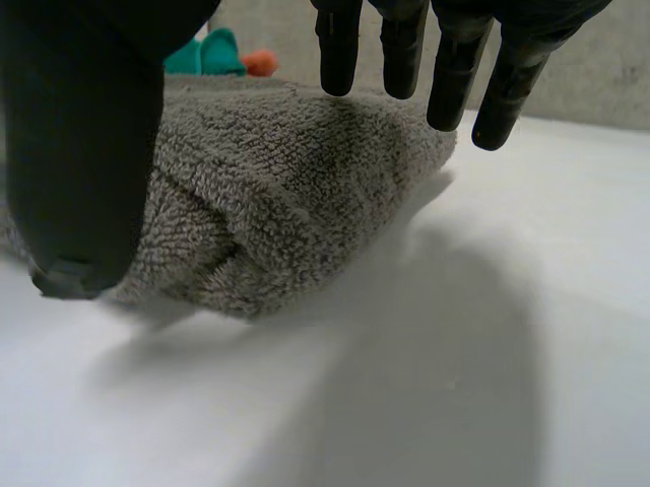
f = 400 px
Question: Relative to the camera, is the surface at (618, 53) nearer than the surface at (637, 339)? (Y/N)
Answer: N

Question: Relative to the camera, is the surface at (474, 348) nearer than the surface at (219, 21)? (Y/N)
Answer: Y

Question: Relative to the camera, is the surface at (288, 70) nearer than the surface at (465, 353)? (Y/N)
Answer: N

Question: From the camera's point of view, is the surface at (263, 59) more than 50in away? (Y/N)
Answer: N

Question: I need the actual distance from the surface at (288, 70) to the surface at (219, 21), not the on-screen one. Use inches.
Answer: 8.0in

